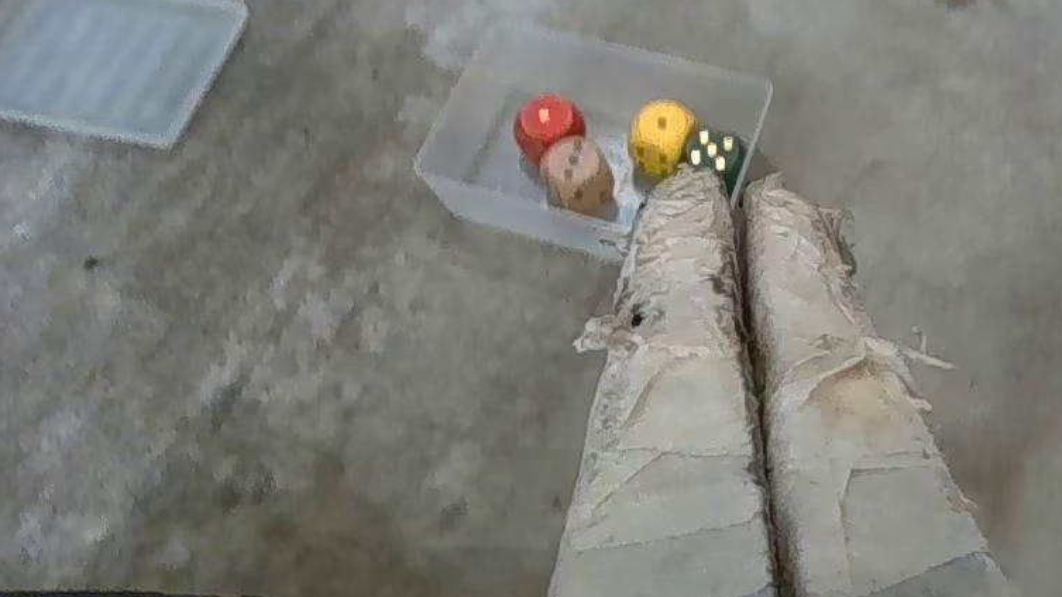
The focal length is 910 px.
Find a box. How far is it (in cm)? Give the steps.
Position in the image: (477, 136)
Edge pixels: (565, 248), (614, 43)
Apparent size = √((614 − 565)² + (248 − 43)²) = 211 px
Physical size ≈ 18.8 cm
Distance from the camera = focal length × physical size ÷ apparent size = 910 × 18.8 ÷ 211 = 81.1 cm
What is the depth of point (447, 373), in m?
0.74
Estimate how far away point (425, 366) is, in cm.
74.8
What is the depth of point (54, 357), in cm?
76.9
